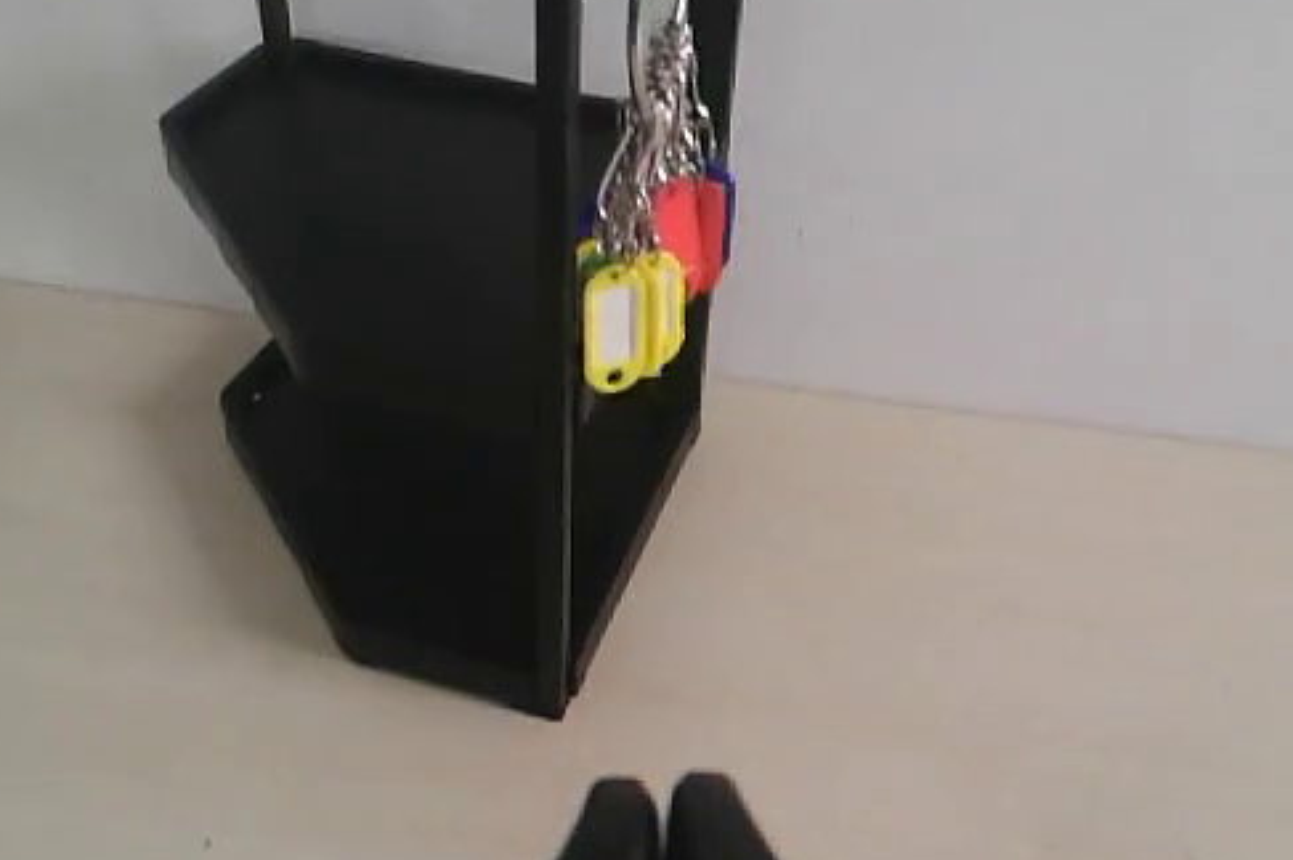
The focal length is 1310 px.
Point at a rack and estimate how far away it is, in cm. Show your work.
Location: (463, 502)
Opposite edges: (400, 59), (544, 715)
Size in the image = sqrt((544 - 400)^2 + (715 - 59)^2) = 672 px
Actual size ≈ 31.9 cm
Distance = focal length * actual size / size in the image = 1310 * 31.9 / 672 = 62.2 cm
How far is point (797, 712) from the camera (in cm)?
57.5
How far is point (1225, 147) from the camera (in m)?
0.619
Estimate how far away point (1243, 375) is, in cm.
70.1
